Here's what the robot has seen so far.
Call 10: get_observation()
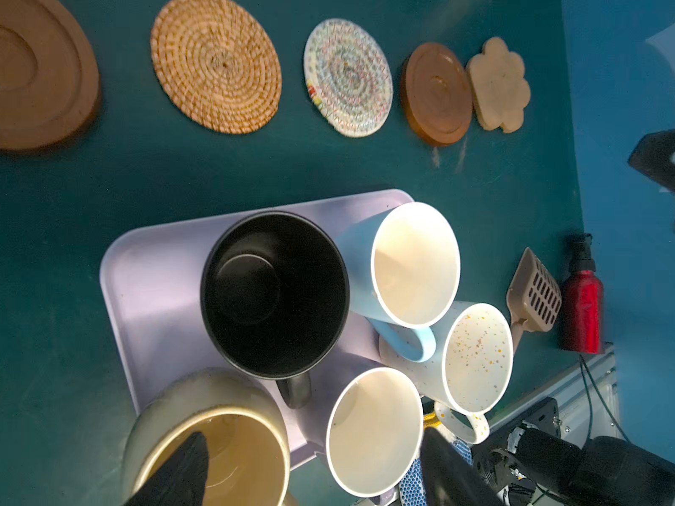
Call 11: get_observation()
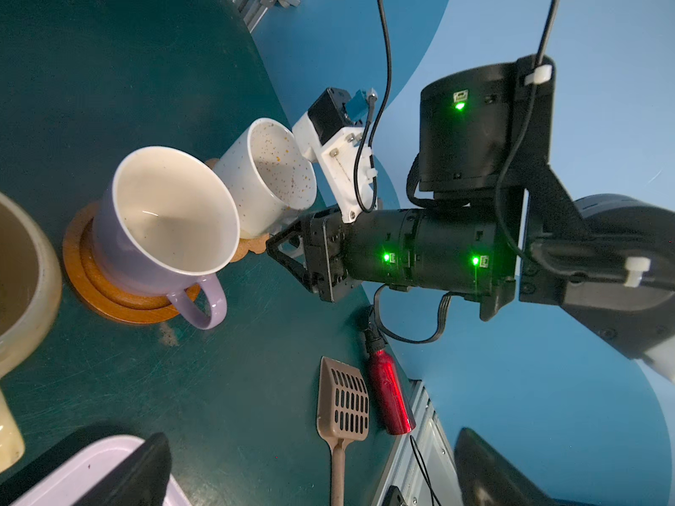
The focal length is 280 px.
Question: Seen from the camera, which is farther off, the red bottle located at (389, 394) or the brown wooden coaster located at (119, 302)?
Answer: The red bottle.

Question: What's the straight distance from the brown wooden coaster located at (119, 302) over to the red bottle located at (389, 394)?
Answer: About 370 mm.

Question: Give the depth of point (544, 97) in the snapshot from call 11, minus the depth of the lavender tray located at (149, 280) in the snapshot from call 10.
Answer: -49 mm.

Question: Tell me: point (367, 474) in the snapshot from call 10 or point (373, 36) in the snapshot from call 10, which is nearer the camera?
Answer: Point (367, 474) in the snapshot from call 10.

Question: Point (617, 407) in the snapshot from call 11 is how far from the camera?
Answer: About 449 mm.

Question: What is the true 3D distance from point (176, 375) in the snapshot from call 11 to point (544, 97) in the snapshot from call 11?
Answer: About 308 mm.

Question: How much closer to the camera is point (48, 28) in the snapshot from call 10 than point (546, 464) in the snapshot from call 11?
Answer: 339 mm.

